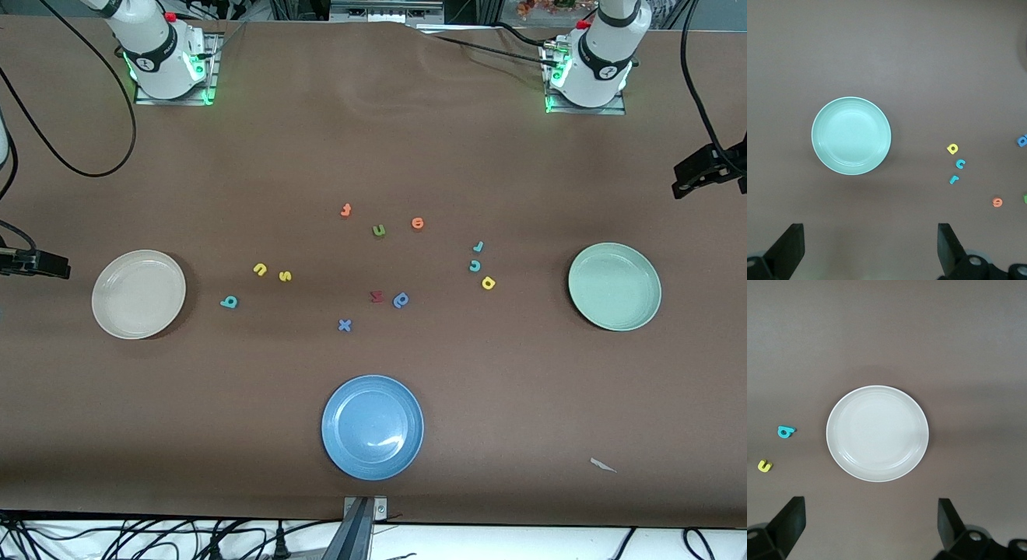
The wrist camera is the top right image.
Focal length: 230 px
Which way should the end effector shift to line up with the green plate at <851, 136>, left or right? left
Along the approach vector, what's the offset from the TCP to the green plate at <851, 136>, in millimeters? 425
